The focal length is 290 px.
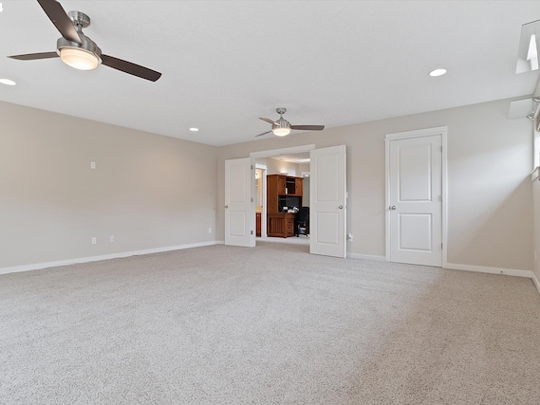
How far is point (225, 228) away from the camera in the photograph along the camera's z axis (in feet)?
24.3

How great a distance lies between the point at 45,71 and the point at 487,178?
19.8 feet

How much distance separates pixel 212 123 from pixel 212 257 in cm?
258

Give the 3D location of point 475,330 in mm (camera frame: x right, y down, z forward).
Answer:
(1646, 1026, 2339)

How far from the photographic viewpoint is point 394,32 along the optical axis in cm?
262

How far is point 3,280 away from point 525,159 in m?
7.39

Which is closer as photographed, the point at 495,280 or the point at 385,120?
the point at 495,280

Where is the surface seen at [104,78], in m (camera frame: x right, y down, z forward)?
(-2.03, -1.53, 3.48)

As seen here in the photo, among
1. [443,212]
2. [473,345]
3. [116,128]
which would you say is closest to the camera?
[473,345]

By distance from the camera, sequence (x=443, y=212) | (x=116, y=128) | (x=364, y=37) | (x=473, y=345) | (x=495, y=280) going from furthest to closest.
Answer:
(x=116, y=128) → (x=443, y=212) → (x=495, y=280) → (x=364, y=37) → (x=473, y=345)

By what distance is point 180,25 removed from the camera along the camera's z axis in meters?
2.48

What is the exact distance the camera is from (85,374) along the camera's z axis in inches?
65.9

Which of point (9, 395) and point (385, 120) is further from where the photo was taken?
point (385, 120)

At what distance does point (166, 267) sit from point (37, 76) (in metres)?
3.06

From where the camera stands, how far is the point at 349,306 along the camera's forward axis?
2.85 m

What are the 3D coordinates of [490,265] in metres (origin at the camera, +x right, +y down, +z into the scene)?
(3.25, 0.93, 4.33)

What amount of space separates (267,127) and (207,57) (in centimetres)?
286

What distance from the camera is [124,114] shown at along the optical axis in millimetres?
4917

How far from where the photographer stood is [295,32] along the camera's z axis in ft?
8.52

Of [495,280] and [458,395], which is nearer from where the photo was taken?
[458,395]

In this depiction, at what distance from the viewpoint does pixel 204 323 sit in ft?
7.89

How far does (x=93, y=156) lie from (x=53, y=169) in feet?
2.25

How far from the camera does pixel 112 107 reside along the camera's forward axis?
15.0 feet
